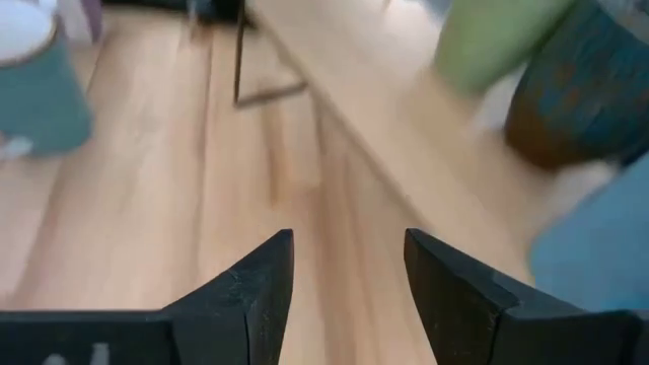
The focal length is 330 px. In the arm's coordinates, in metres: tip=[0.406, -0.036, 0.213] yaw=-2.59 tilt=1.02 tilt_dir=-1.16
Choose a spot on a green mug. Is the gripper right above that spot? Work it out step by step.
Green mug: at (46, 116)
Going straight down, the gripper lands at: (277, 355)
Error right in the image: about -0.231 m
Error up in the image: about 0.176 m
Image right, in the arm's axes = (cos(yaw), sin(yaw)) = (cos(-2.59), sin(-2.59)) = (-0.852, -0.524)
Image up, in the arm's axes = (-sin(yaw), cos(yaw)) = (0.524, -0.852)
Move = error right * image right + error up * image up = -0.231 * (-0.852, -0.524) + 0.176 * (0.524, -0.852) = (0.289, -0.029) m
New position = tip + move = (0.406, -0.036) + (0.289, -0.029) = (0.695, -0.065) m
Distance to move = sqrt(0.289^2 + (-0.029)^2) = 0.290 m
Lined up (within 0.02 m)? 0.290 >= 0.02, so no
